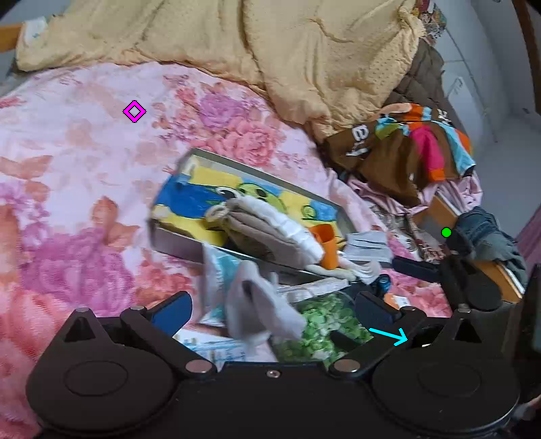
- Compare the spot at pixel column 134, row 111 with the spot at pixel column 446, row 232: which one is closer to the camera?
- From the camera's viewpoint, the closer of the spot at pixel column 134, row 111 and the spot at pixel column 446, row 232 is the spot at pixel column 134, row 111.
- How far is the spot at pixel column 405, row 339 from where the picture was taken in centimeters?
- The camera depth at the spot at pixel column 405, row 339 is 7.1 cm.
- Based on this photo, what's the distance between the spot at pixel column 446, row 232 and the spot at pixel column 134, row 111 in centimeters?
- distance from the spot at pixel column 446, row 232 to the spot at pixel column 134, row 111 is roughly 79.0 cm
